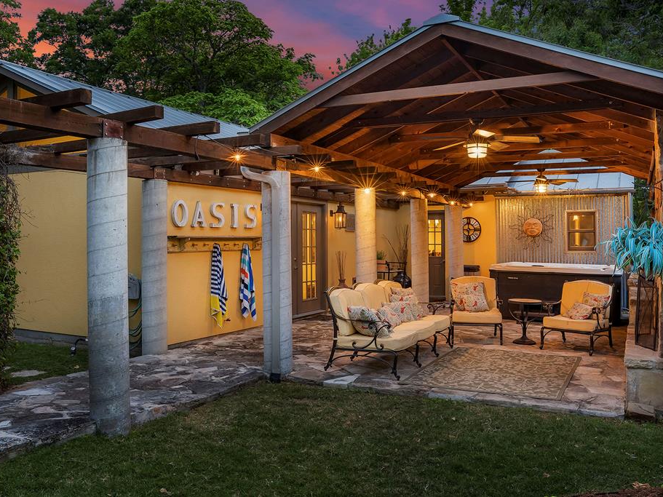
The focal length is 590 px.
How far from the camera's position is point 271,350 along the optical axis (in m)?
6.56

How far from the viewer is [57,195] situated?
28.8 feet

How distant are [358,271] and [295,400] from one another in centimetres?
382

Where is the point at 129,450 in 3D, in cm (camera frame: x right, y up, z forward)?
(-151, -151, 439)

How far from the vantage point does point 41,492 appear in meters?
3.62

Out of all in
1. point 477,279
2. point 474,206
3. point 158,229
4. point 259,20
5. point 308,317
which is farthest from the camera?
point 259,20

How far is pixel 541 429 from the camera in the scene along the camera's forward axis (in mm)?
4861

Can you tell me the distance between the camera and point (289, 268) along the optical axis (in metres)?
6.74

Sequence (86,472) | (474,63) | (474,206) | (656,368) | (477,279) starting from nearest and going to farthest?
(86,472), (656,368), (474,63), (477,279), (474,206)

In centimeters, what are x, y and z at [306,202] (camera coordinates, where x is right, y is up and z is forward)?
(-50, 90, 1156)

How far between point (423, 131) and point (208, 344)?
4423 millimetres

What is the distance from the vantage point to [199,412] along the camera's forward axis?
5325 millimetres

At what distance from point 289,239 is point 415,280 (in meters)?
5.76

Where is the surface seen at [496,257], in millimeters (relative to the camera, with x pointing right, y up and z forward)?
(3937, -226, 14188)

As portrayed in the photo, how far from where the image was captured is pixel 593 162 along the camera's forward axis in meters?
10.4

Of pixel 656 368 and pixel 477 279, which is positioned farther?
pixel 477 279

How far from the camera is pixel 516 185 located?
44.8 feet

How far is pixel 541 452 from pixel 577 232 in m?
9.96

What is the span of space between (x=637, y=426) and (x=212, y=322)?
6093mm

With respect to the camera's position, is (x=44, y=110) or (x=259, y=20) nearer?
(x=44, y=110)

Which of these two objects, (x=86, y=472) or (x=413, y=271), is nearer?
(x=86, y=472)

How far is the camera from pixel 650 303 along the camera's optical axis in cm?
585

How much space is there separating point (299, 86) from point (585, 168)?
1447 centimetres
